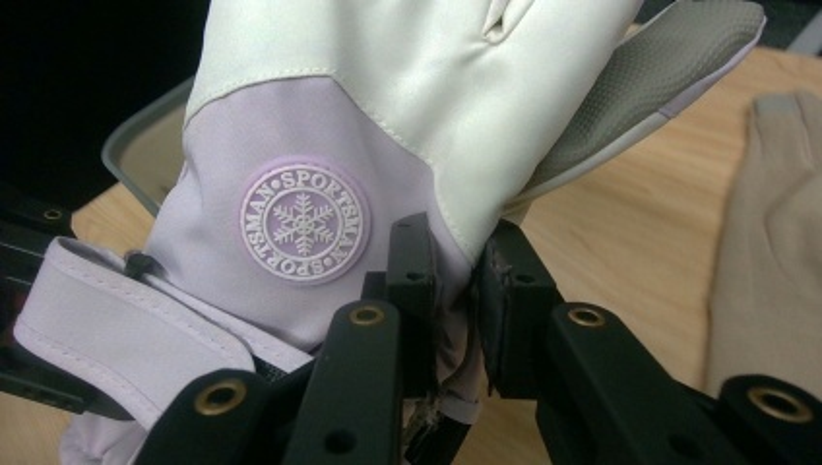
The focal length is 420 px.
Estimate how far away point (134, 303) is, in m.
0.092
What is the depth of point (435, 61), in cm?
8.5
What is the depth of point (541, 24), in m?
0.080
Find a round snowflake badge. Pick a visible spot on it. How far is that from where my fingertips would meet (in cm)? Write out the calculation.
Where the fingertips would meet: at (443, 256), depth ≈ 11.2 cm
Round snowflake badge: at (303, 223), depth ≈ 8.9 cm
Forward = object depth - fingertip depth = 8.9 - 11.2 = -2.3 cm
Right of the fingertips ≈ -3.1 cm
Down from the fingertips ≈ -0.8 cm
Straight-line distance = √(forward² + right² + down²) = √((-2.3)² + (-3.1)² + (-0.8)²) = 3.9 cm
